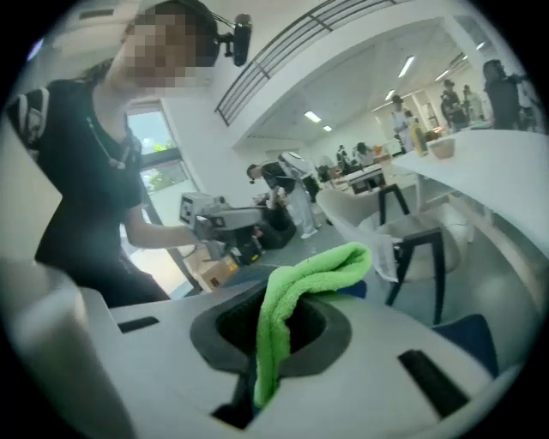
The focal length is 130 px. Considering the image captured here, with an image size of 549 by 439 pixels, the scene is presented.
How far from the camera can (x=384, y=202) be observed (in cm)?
59.6

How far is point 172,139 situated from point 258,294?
3329 mm

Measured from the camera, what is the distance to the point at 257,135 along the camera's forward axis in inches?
124.99

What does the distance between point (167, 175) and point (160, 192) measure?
361 millimetres

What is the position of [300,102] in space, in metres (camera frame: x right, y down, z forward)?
(0.625, -2.674, 2.403)

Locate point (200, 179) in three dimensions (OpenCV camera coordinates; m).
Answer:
(-1.377, -0.695, 2.178)

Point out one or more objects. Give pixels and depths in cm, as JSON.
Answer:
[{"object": "green cloth", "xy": [295, 288], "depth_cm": 7.6}]

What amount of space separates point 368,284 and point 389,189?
676 millimetres

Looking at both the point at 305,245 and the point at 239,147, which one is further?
the point at 239,147

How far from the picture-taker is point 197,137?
2.196m

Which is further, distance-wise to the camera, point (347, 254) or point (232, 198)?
point (232, 198)

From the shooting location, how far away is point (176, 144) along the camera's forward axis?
206.2cm

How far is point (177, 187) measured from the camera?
2076 millimetres

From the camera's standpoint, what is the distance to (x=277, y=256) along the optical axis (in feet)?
6.137

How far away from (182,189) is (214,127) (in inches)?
63.97

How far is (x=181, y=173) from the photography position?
7.003 feet

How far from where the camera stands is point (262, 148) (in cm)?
342.7

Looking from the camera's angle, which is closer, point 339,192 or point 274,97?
point 339,192
